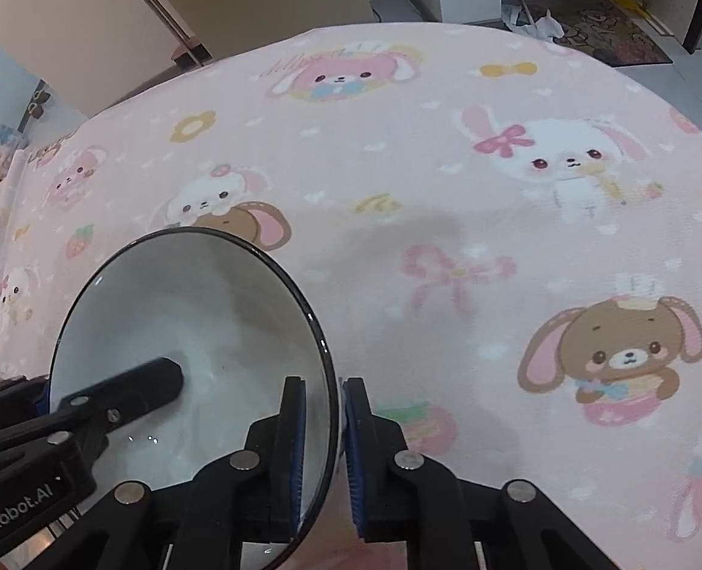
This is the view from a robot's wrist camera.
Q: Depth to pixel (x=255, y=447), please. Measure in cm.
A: Roughly 8.1 centimeters.
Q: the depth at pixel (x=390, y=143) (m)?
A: 0.173 meters, roughly.
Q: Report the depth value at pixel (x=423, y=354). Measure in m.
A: Pixel (x=423, y=354) sits about 0.141 meters away.
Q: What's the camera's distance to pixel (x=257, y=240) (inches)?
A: 6.8 inches.
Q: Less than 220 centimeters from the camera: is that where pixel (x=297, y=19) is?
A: yes
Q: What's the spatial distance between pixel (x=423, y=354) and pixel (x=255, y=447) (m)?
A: That's roughly 0.079 meters.
